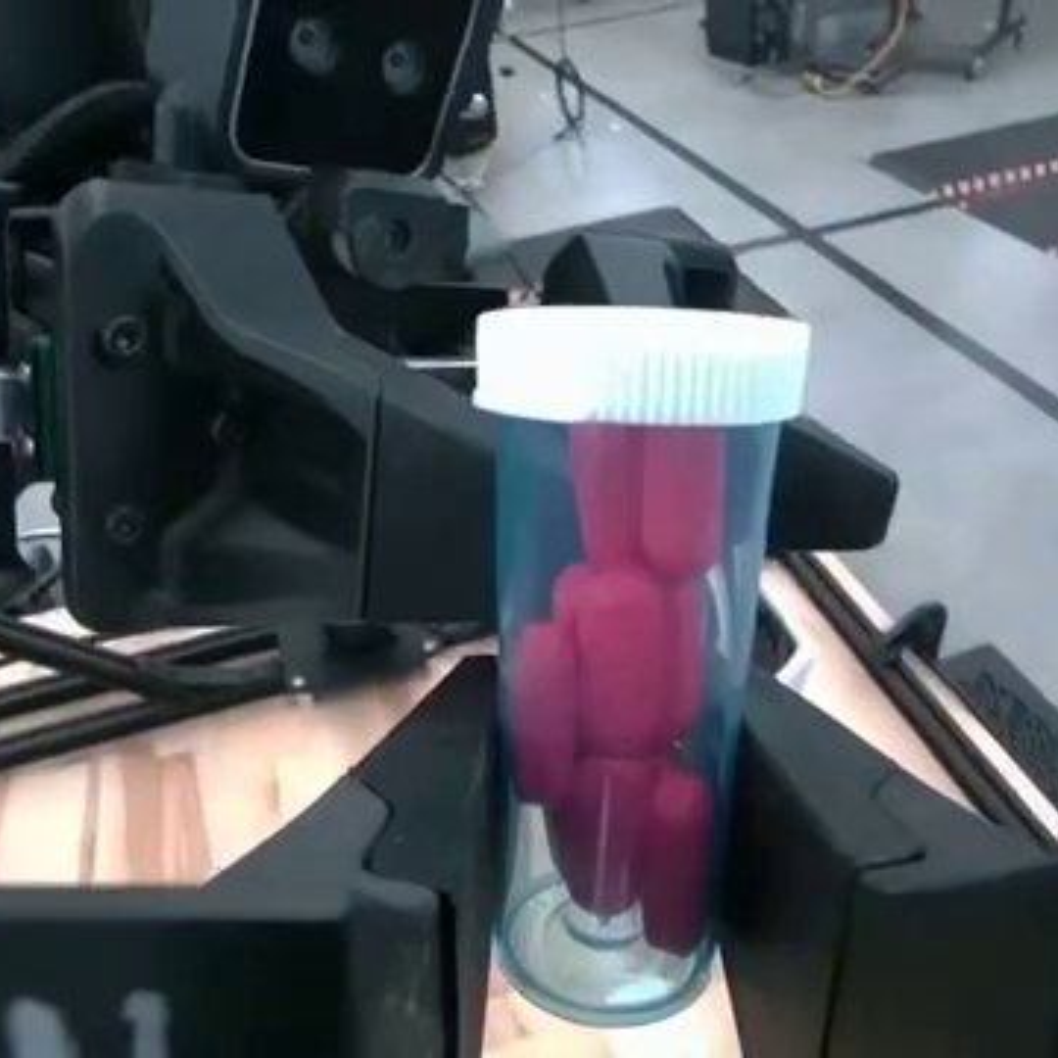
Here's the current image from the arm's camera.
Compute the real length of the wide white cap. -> 2.7 cm
